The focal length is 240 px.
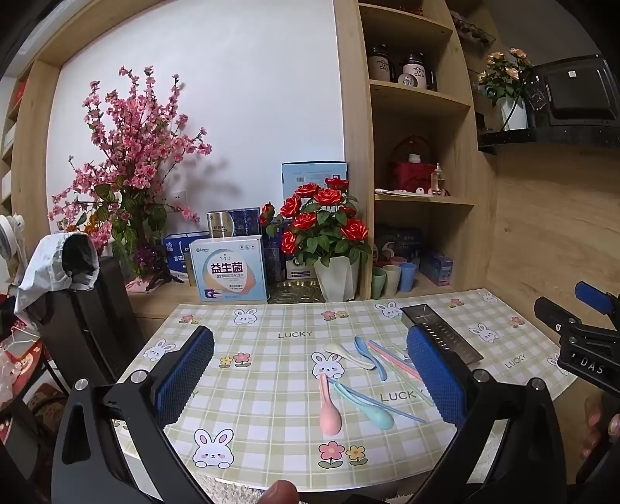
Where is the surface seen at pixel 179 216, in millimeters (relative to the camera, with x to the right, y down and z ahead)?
(-651, -208, 1067)

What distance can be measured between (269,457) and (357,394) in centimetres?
21.4

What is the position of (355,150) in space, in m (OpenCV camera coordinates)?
(0.170, -0.392, 0.797)

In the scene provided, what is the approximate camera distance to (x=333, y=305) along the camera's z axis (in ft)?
2.560

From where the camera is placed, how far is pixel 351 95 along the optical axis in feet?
2.428

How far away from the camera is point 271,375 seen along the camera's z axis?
48.0 centimetres

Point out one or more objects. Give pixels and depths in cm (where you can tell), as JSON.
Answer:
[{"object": "teal spoon", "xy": [368, 407], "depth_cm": 36.8}, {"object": "draped black chair", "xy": [78, 302]}, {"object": "pink spoon", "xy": [329, 413], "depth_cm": 37.3}]

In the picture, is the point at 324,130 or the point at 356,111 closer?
the point at 356,111

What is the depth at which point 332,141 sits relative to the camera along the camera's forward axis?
3.217 feet

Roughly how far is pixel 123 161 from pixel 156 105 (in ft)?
1.271

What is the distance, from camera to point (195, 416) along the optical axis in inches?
13.74

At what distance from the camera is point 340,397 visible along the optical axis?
41.3 cm

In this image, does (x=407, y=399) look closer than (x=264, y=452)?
No

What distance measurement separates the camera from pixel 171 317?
698mm

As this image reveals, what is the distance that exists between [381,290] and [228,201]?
2.570 ft

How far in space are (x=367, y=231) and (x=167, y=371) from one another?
65.0 centimetres

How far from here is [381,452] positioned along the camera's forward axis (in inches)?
10.97

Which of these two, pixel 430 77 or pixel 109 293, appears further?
pixel 430 77
